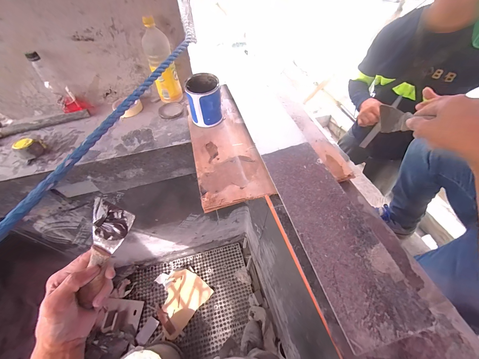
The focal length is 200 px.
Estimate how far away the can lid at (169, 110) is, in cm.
72.3
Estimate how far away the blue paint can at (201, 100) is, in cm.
62.2
